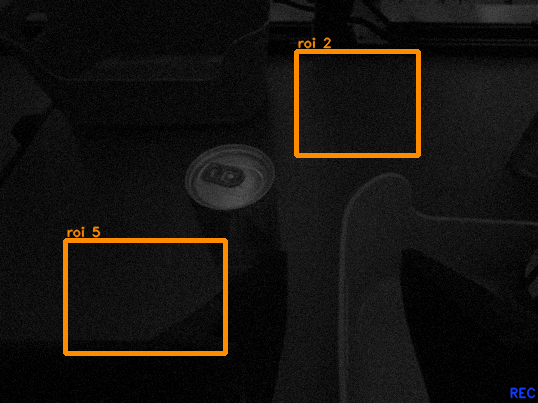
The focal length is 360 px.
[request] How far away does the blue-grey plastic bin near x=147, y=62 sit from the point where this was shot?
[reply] 55.3 cm
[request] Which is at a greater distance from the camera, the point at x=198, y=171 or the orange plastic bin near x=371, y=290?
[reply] The orange plastic bin near x=371, y=290
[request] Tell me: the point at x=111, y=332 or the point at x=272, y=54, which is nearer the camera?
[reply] The point at x=111, y=332
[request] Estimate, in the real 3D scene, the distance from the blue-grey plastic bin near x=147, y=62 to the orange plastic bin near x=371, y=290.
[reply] 45.9 cm
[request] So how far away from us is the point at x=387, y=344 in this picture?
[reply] 27.4 cm
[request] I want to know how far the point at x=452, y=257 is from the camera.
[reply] 27.9 cm
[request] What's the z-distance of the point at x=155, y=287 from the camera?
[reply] 32.4 cm
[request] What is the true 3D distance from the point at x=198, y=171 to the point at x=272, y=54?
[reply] 40.3 cm
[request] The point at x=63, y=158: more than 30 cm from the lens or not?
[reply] Yes
